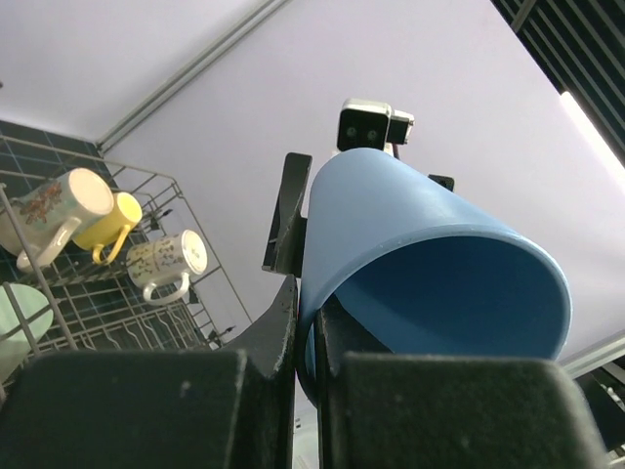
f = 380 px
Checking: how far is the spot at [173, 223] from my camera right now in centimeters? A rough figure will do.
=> 96cm
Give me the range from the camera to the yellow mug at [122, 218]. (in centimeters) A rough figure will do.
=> 63cm
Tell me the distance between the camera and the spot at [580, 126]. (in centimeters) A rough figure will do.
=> 75cm
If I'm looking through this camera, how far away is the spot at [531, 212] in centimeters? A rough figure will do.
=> 77cm
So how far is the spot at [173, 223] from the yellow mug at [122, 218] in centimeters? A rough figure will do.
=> 33cm
